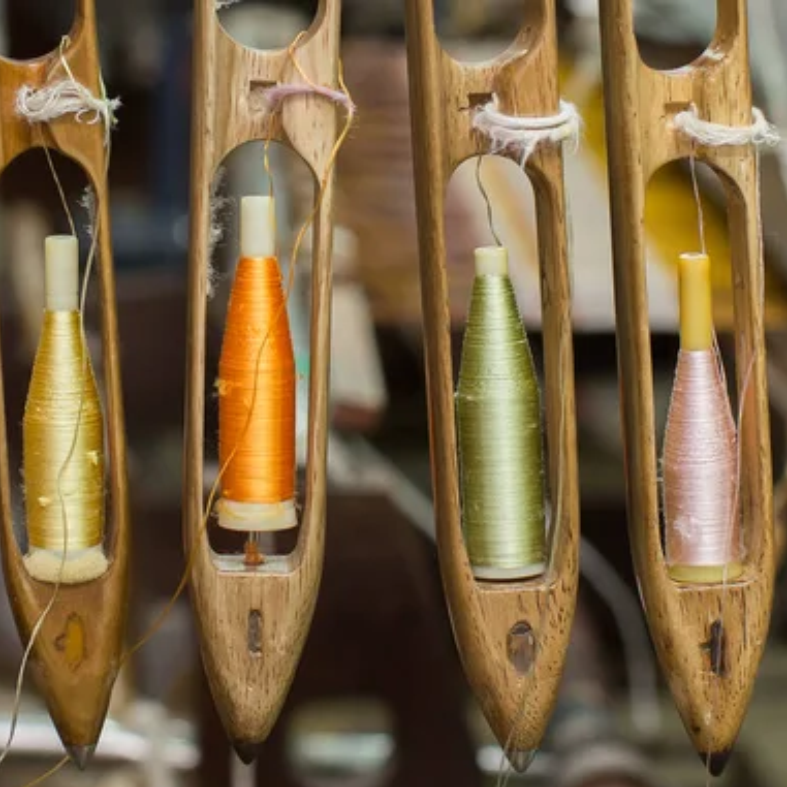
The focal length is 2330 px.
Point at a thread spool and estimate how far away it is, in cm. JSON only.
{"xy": [65, 434], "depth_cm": 65.0}
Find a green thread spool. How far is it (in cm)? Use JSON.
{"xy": [500, 428], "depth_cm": 64.9}
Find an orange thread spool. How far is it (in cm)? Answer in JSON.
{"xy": [255, 387], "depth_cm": 64.5}
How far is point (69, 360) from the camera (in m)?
0.649
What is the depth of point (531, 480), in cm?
64.6
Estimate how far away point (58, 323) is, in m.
0.647
